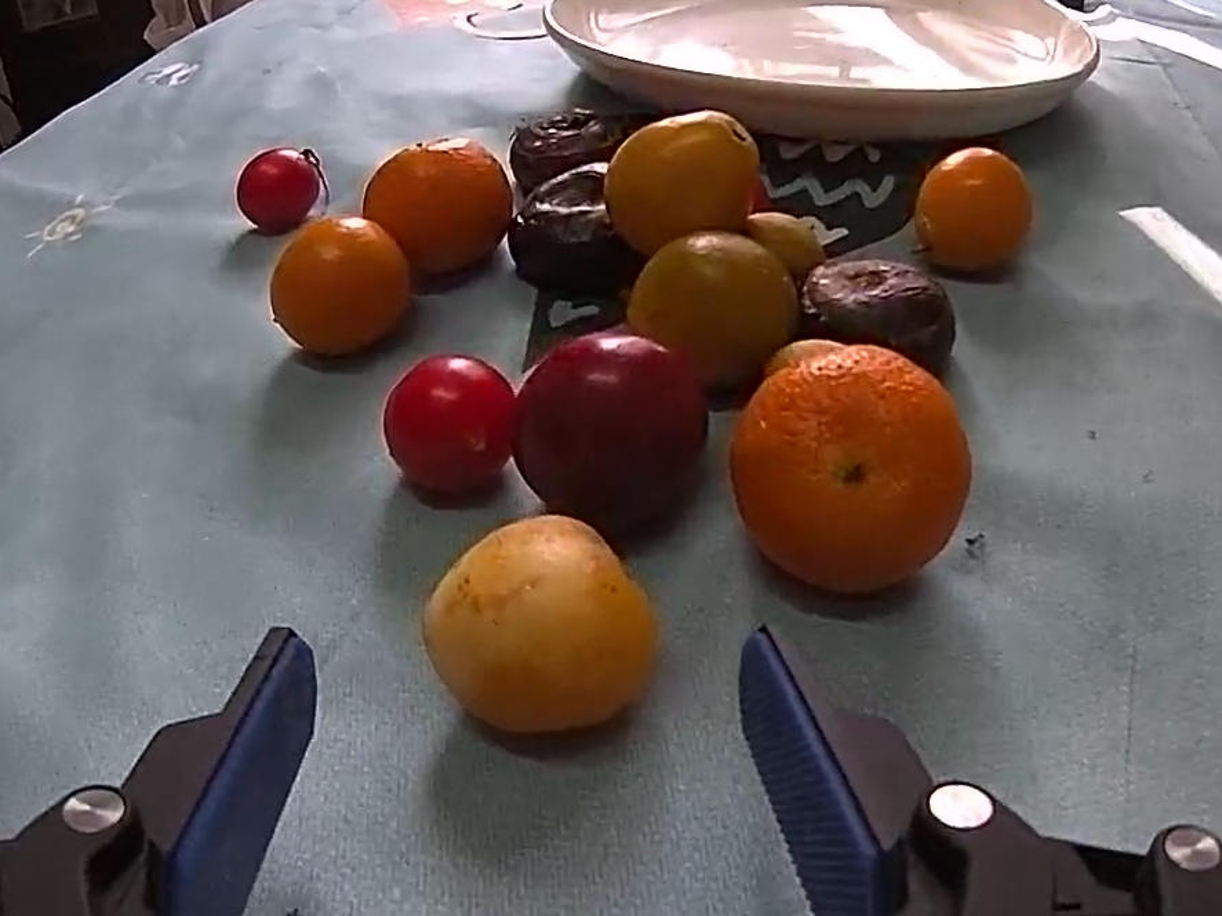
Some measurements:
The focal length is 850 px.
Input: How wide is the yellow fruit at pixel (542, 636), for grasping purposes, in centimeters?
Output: Best guess: 3.4 cm.
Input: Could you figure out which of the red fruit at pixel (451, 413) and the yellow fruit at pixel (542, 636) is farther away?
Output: The red fruit is more distant.
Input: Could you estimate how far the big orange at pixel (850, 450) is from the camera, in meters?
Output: About 0.135 m.
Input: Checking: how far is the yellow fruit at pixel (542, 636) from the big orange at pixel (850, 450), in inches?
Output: My estimate is 2.4 in.
